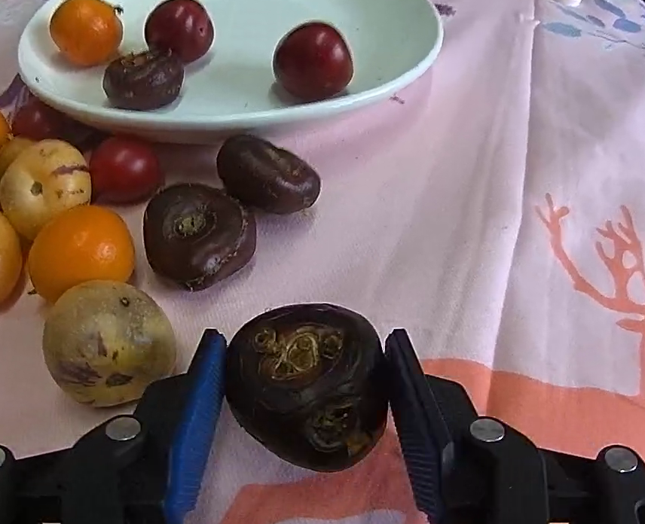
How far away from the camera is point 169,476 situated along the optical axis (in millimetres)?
73

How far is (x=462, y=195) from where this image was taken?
202 millimetres

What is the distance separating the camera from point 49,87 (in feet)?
0.658

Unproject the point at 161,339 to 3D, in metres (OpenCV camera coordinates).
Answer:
(-0.046, 0.023, 0.127)

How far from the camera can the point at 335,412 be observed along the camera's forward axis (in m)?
0.106

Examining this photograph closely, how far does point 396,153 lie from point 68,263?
155 millimetres

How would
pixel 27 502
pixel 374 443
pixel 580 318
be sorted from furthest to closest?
1. pixel 580 318
2. pixel 374 443
3. pixel 27 502

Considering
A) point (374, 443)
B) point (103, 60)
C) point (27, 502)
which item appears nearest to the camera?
point (27, 502)

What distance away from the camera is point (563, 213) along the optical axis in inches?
7.85

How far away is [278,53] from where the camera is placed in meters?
0.209

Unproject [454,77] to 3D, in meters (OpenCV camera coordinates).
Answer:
(0.083, -0.114, 0.264)

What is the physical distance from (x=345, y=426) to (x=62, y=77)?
0.784ft

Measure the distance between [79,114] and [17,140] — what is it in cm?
3.7

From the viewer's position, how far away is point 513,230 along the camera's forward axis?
0.191 metres

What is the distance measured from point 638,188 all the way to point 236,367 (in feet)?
0.755

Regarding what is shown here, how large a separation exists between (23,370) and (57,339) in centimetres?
4.1

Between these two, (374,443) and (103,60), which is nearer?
(374,443)

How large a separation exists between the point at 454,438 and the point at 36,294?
157mm

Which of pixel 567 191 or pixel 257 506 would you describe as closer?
pixel 257 506

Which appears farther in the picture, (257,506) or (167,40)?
(167,40)

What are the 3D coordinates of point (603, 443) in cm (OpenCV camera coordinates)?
(10.0, 6.7, 13.4)

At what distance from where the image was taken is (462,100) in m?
0.250

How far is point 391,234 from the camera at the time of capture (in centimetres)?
18.7
